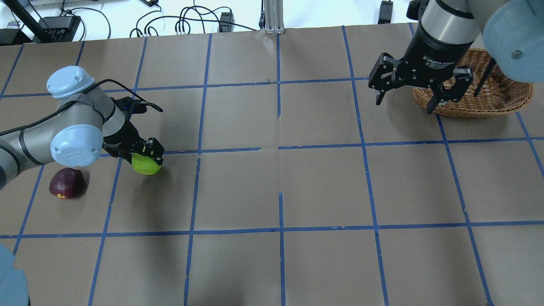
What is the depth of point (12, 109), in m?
0.996
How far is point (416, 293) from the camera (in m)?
0.709
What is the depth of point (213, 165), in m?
0.871
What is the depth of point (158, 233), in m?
0.798
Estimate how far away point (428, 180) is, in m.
0.825
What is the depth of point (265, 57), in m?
1.031
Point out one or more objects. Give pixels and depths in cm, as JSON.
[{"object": "aluminium frame post", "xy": [273, 9], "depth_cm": 97.1}]
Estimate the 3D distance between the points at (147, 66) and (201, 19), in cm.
32.4
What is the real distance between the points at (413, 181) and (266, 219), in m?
0.422
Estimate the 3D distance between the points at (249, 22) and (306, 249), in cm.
92.0
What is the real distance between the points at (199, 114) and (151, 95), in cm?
18.9
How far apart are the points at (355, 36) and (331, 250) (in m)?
0.731
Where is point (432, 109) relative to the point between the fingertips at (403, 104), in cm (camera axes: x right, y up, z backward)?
4.1, -1.2, 2.5
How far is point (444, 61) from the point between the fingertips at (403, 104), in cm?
14.9
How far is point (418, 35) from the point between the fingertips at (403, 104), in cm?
16.3
